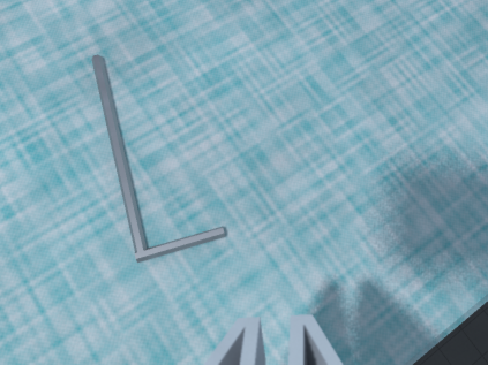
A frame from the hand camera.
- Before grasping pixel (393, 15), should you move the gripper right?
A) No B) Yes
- B) Yes
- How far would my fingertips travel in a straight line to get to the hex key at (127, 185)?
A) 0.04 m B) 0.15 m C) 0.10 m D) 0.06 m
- C) 0.10 m
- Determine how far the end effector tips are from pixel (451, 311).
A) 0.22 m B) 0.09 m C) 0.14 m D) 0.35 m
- B) 0.09 m
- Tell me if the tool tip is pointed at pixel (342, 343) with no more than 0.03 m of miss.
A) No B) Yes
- A) No
